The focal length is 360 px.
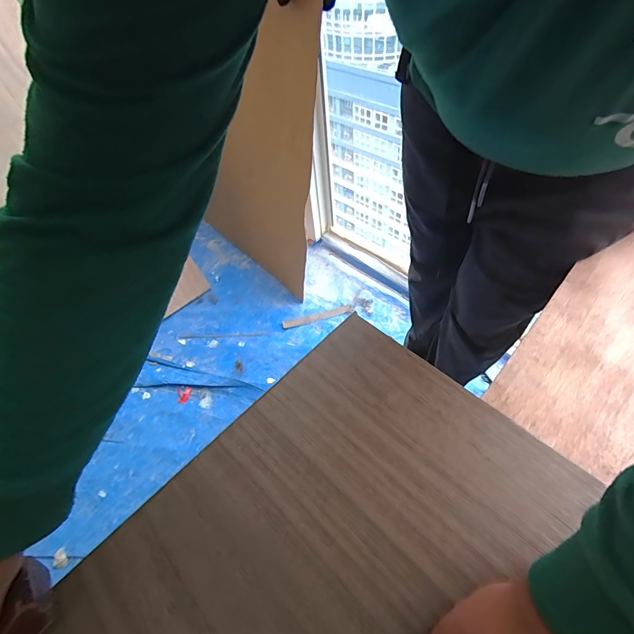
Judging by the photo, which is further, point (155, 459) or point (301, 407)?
point (155, 459)

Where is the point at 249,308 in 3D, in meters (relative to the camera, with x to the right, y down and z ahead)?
(-0.228, -0.028, 1.228)

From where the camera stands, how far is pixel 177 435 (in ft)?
3.299

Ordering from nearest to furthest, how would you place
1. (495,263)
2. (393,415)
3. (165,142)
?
1. (165,142)
2. (393,415)
3. (495,263)

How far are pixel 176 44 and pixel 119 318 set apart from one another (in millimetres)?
164

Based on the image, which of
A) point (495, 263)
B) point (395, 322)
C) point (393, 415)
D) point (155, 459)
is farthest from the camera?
point (395, 322)

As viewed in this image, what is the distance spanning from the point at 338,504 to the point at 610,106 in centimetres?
34.7

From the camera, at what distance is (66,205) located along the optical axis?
19.4 cm

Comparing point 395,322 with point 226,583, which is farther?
point 395,322

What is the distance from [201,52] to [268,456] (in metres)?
0.303

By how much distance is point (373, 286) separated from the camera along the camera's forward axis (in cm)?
123.8

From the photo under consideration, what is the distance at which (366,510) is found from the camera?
0.292 meters

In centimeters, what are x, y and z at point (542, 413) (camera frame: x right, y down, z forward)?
(21.3, 9.1, 34.3)

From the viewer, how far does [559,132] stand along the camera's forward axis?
0.921 ft

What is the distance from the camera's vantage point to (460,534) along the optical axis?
27.7cm

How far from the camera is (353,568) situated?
0.889ft

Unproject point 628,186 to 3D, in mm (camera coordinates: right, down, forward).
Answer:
(325, -136, 380)

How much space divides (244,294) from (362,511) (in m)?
1.024

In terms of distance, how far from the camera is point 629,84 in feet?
0.726

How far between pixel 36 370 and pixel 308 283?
107.7 centimetres

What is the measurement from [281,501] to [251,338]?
88.7cm

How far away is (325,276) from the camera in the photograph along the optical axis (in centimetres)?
129.4

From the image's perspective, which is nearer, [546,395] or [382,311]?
[546,395]
